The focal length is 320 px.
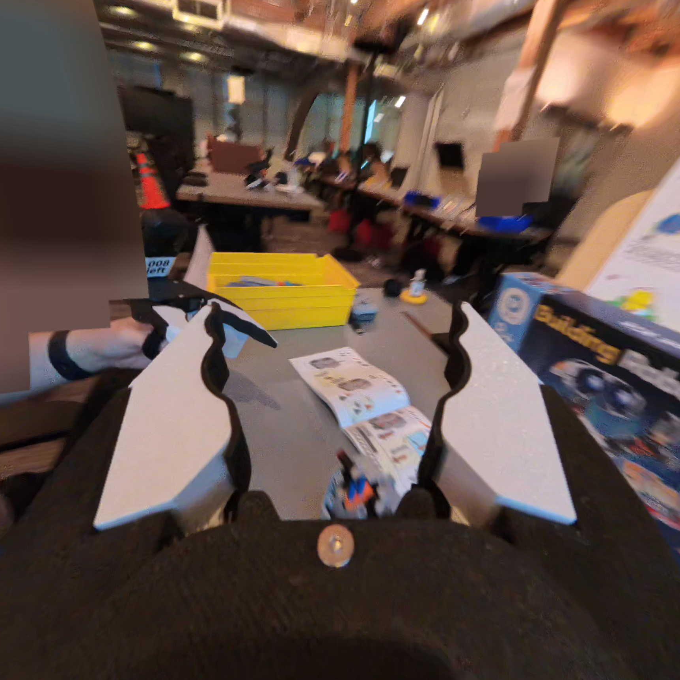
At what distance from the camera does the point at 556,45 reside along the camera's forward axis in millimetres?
4386

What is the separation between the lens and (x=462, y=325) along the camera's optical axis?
111 millimetres

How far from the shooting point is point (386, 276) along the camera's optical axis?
3.220 m

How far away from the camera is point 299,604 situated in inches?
1.82

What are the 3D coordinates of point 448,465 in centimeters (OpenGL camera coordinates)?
(2.3, -2.7, -7.0)

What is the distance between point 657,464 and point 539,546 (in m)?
0.322

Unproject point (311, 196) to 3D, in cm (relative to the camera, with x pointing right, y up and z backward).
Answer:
(-18.2, 92.4, -198.0)

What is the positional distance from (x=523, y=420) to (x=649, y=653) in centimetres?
3.9

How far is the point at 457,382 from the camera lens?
0.093 metres

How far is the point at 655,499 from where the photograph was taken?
0.898 ft

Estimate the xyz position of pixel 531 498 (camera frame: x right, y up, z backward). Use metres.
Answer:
(0.037, -0.030, -0.062)

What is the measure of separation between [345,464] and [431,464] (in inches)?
7.79

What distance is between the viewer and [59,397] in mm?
566

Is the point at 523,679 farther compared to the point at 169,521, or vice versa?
the point at 169,521

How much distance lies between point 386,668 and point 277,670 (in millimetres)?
13

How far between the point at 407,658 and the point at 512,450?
0.044 metres

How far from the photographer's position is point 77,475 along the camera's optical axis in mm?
66

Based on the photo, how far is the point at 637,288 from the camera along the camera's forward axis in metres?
0.374

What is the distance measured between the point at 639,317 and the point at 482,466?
0.365 metres
